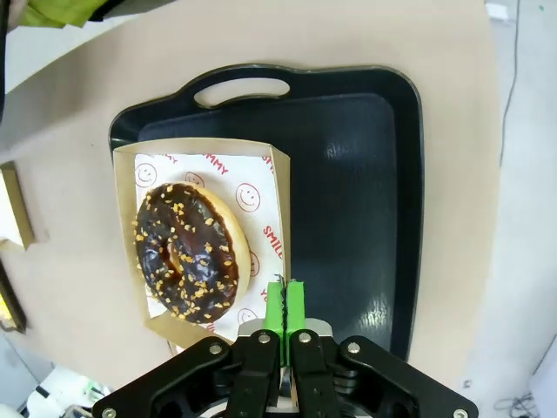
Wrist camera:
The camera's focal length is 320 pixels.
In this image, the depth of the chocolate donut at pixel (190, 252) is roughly 6.7 in.
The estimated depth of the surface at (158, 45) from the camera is 10.4 in.
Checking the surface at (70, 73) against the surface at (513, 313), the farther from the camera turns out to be the surface at (513, 313).
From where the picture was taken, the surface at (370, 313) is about 12.1 in away.
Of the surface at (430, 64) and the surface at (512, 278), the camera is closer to the surface at (430, 64).
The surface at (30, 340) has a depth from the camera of 23.0 in.
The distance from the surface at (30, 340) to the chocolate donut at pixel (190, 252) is 30.7 in.
